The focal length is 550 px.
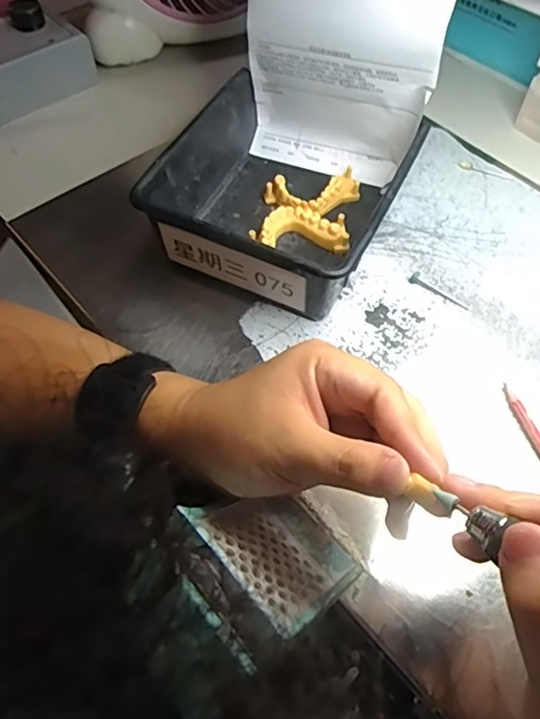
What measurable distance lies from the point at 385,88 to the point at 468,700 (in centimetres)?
40.8

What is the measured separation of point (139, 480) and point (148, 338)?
0.390 ft

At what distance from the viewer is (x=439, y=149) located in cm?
50.0

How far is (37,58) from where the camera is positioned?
0.50 meters

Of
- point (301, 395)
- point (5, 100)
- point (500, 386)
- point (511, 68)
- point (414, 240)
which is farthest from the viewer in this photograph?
point (511, 68)

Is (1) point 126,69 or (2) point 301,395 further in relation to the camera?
(1) point 126,69

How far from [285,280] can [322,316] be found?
41mm

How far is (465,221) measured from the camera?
44.9 centimetres

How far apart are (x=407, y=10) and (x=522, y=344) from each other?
242 millimetres

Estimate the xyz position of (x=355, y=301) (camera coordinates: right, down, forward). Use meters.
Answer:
(0.064, -0.043, 0.406)

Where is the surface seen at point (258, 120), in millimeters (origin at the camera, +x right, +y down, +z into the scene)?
(-10, -211, 484)

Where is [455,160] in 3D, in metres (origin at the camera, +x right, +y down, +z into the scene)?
(0.169, -0.182, 0.493)

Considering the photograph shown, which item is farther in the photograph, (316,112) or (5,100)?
(5,100)

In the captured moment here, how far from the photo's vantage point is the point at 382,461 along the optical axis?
0.743 feet

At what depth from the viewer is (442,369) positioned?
14.64 inches

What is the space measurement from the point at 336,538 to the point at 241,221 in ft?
0.86

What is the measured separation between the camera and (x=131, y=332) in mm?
389

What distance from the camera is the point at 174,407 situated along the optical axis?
27.9 centimetres

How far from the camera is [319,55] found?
1.350ft

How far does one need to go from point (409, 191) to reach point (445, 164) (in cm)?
5.2

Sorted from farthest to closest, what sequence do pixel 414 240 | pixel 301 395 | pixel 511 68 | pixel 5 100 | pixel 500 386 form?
pixel 511 68 → pixel 5 100 → pixel 414 240 → pixel 500 386 → pixel 301 395

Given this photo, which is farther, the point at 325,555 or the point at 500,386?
the point at 500,386

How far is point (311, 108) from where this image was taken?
45.3cm
